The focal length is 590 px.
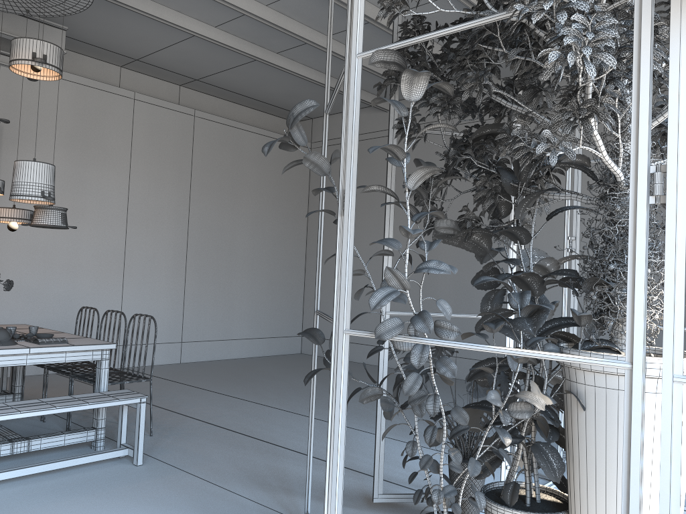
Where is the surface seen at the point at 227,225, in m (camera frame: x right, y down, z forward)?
(-1.86, -0.50, 9.56)

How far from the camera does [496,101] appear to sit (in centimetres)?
296

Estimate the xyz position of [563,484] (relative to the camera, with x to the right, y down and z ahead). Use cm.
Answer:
(103, 107, 279)

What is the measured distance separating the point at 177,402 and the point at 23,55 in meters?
3.54

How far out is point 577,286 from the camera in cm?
265

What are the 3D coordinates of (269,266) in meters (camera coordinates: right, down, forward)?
(-1.26, 0.17, 10.23)

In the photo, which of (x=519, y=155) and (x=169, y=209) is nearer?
(x=519, y=155)

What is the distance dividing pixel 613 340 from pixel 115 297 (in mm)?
7067

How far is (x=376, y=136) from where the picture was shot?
32.6 ft

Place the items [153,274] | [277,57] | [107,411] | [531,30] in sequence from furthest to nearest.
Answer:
[153,274] → [277,57] → [107,411] → [531,30]

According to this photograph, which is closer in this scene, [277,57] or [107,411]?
[107,411]

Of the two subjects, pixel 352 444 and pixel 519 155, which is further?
pixel 352 444

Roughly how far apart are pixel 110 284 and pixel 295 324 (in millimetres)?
3588

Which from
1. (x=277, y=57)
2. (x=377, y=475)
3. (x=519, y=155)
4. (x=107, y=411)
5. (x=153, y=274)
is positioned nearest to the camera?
(x=519, y=155)

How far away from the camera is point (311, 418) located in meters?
3.18

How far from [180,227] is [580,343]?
7.29m

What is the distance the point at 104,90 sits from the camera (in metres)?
8.03

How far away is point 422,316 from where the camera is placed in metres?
2.09

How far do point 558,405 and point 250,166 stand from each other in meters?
7.98

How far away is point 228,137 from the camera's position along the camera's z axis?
9.56 m

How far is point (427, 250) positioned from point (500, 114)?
128 cm

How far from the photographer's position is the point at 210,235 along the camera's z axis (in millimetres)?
9311

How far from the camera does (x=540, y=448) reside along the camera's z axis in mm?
2594
